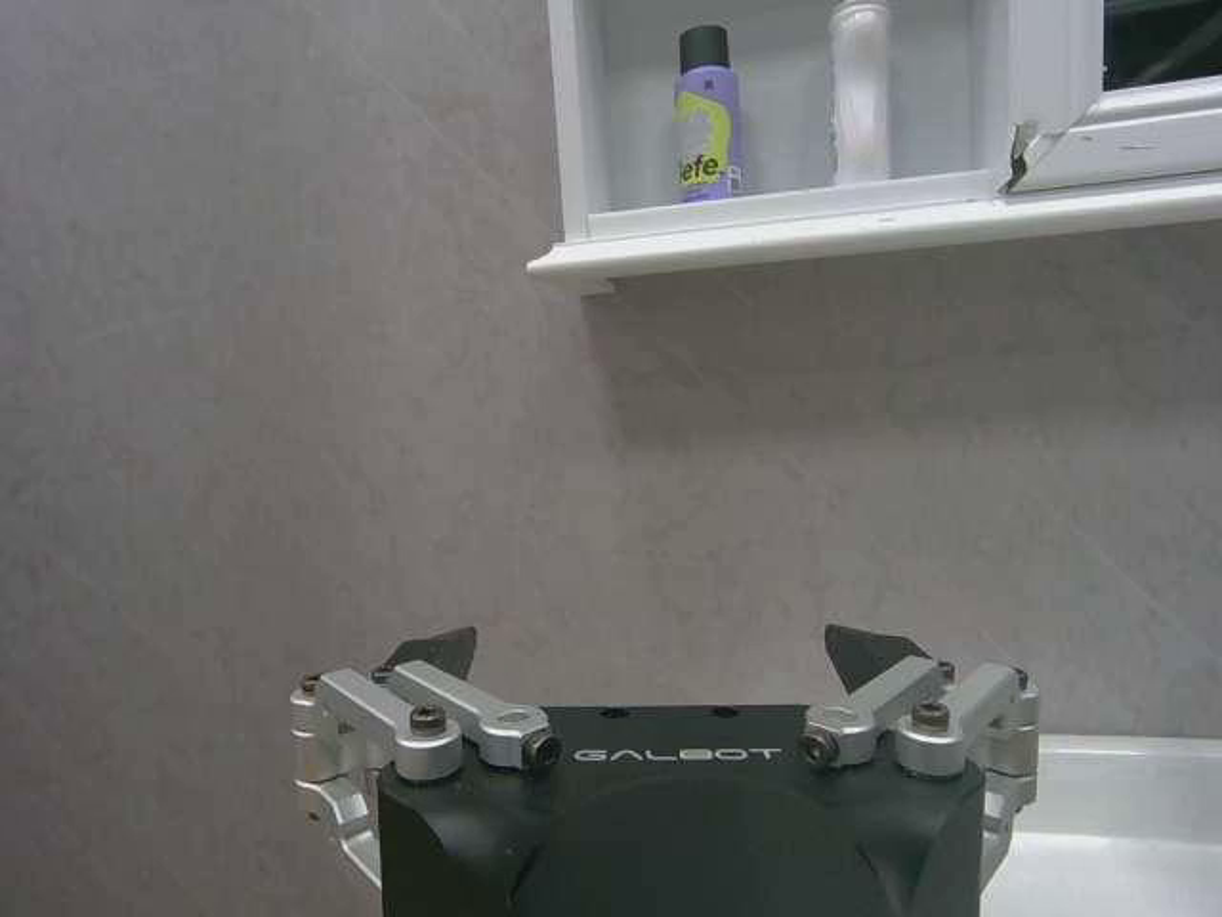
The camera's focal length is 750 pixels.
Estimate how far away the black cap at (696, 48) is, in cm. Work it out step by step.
Physical size ≈ 3.2 cm
Endpoints: (680, 48), (728, 48)
Apparent size = 728 − 680 = 48 px
Depth = focal length × physical size / apparent size = 750 × 3.2 / 48 = 50.0 cm
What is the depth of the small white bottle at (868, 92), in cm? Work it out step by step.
Physical size ≈ 3.5 cm
Endpoints: (833, 92), (889, 92)
Apparent size = 889 − 833 = 56 px
Depth = focal length × physical size / apparent size = 750 × 3.5 / 56 = 46.9 cm
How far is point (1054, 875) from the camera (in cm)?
50.7
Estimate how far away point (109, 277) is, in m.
0.70
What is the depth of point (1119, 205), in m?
0.41
